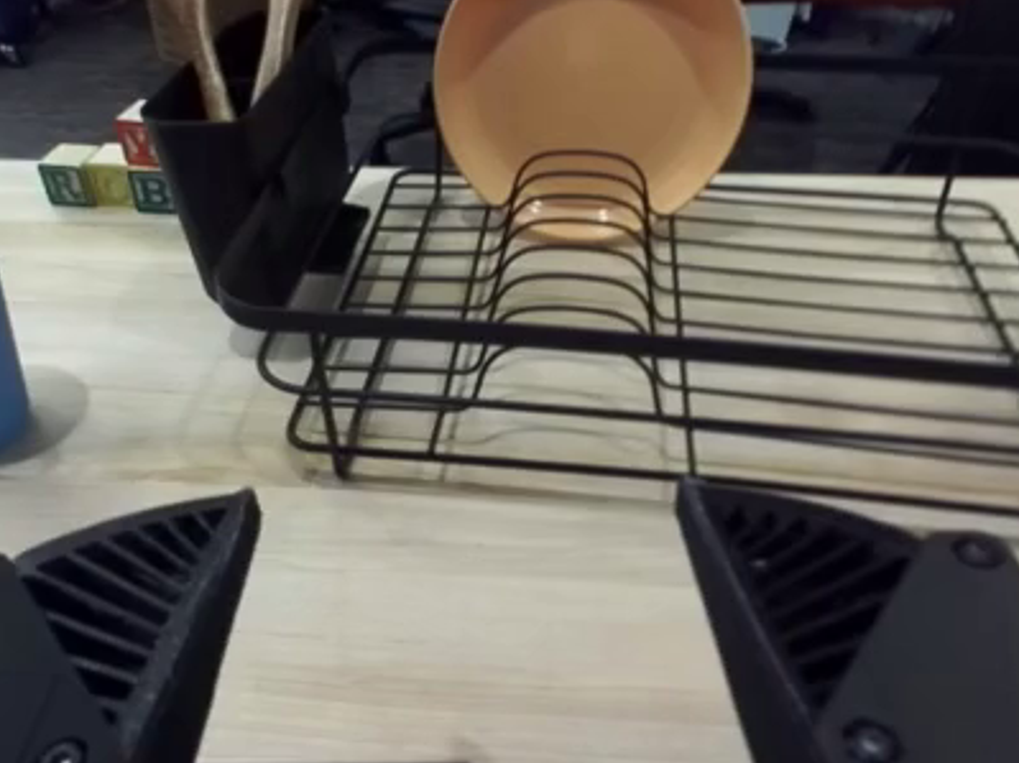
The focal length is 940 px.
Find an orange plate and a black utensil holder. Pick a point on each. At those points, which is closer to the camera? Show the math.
Orange plate: pixel (593, 57), depth ~ 54.0 cm
Black utensil holder: pixel (243, 162), depth ~ 39.9 cm
Comparison: 39.9 < 54.0
Closer: black utensil holder
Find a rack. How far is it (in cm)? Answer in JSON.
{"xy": [759, 297], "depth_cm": 52.0}
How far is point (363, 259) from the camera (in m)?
0.525
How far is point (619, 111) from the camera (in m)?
0.546
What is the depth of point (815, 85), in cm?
257.5
